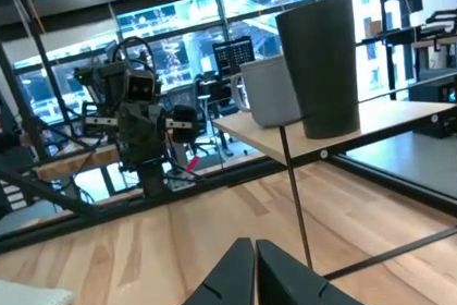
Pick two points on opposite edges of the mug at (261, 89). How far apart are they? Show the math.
True size ≈ 8.8 cm
Edges: (254, 61), (272, 126)
Apparent size = √((272 − 254)² + (126 − 61)²) = 67 px
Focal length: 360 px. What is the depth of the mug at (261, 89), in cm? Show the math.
Depth = focal length × true size / apparent size = 360 × 8.8 / 67 = 47.3 cm
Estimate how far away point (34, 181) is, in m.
0.689
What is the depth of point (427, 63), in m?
3.660
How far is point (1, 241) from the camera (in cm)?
72.6
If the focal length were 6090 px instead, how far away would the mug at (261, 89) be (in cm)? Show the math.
Depth = focal length × true size / apparent size = 6090 × 8.8 / 67 = 799.9 cm
